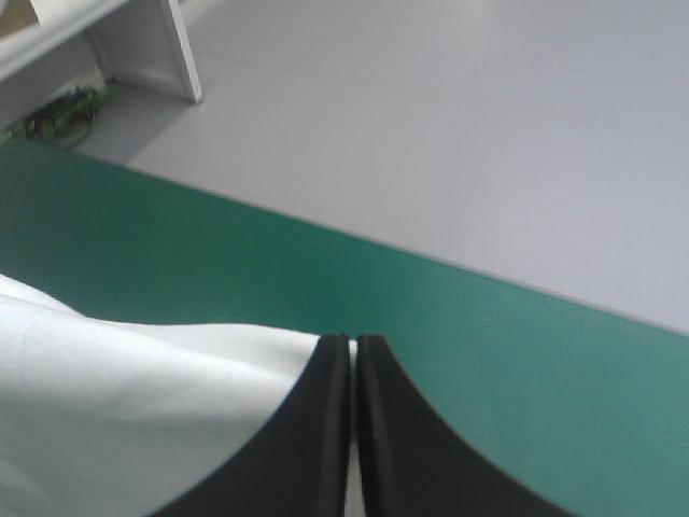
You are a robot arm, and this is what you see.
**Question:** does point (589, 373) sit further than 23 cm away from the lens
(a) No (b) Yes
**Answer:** b

